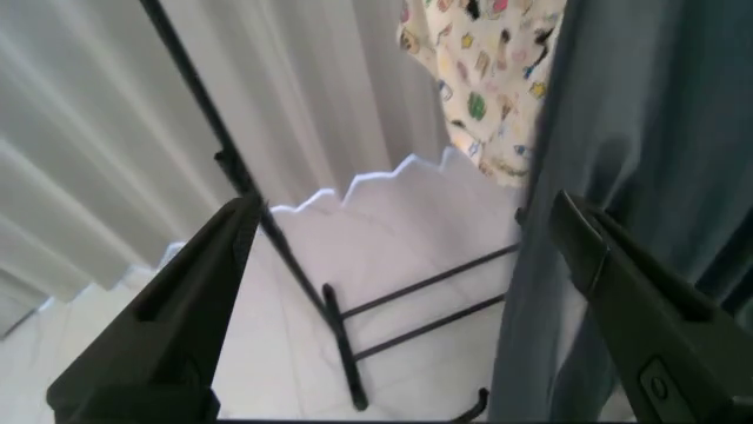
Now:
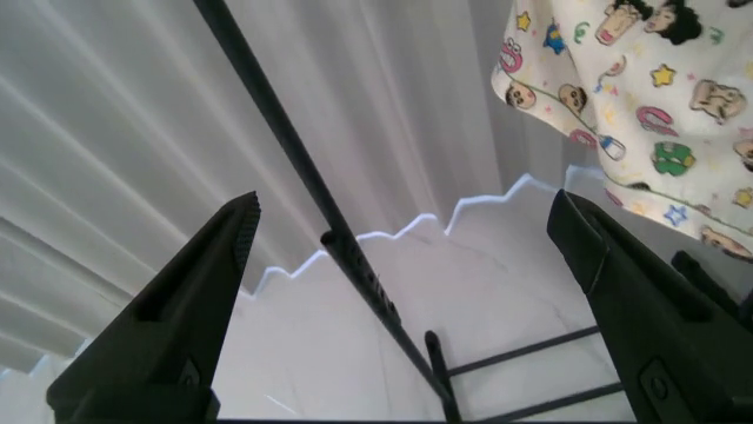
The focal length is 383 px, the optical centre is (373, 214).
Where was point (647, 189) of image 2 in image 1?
[462, 126]
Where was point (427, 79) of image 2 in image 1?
[321, 62]
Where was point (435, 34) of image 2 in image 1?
[326, 23]
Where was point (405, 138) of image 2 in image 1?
[303, 115]
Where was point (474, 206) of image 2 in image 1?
[368, 182]
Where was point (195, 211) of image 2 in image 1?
[93, 179]
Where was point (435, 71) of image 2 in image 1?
[328, 55]
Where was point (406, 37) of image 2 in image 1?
[301, 22]
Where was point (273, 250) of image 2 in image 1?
[177, 224]
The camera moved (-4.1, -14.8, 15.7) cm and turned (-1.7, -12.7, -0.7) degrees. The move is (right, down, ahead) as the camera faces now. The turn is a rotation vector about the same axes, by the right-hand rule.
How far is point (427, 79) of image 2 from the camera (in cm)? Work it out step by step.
In image 1: (321, 62)
Lens distortion: small
Corrected for the turn = (321, 62) rotated by (1.7, 12.7, 0.7) degrees = (408, 49)
Shift in y = 49 - 79 = -30 px
Pixels from centre = 49 - 214 = -165 px
Depth = (focal length * move down - pixels from centre * move ahead) / shift = (383 * (-14.8) - (-165) * 15.7) / (-30) = (-5668.4 - (-2590.5)) / (-30) = -3077.9 / (-30) = 102.6 cm
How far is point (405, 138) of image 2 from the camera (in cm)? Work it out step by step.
In image 1: (303, 115)
Lens distortion: small
Corrected for the turn = (303, 115) rotated by (1.7, 12.7, 0.7) degrees = (390, 104)
Shift in y = 104 - 138 = -34 px
Pixels from centre = 104 - 214 = -110 px
Depth = (focal length * move down - pixels from centre * move ahead) / shift = (383 * (-14.8) - (-110) * 15.7) / (-34) = (-5668.4 - (-1727)) / (-34) = -3941.4 / (-34) = 115.9 cm
